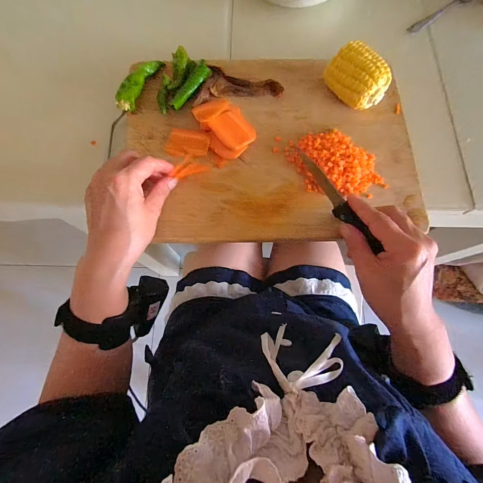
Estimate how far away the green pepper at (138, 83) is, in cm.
33.4
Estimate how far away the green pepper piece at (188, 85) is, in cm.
33.2
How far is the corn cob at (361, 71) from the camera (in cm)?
31.9
